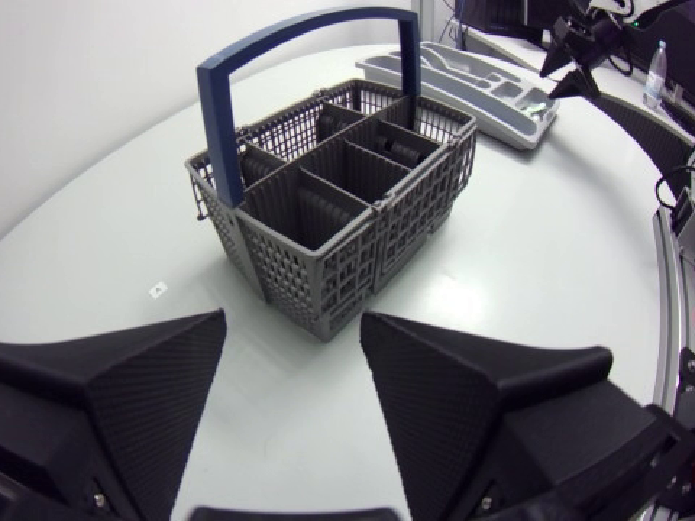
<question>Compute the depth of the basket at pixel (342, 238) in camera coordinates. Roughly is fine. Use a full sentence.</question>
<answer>The estimated depth of the basket at pixel (342, 238) from the camera is 19 centimeters.</answer>
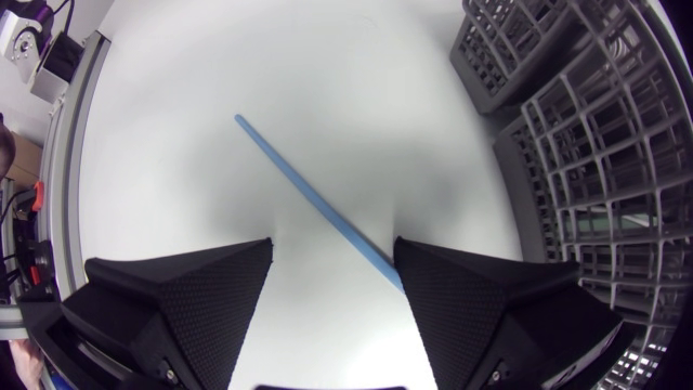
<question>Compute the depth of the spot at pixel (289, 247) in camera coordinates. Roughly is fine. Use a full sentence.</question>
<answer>The estimated depth of the spot at pixel (289, 247) from the camera is 11 centimeters.</answer>
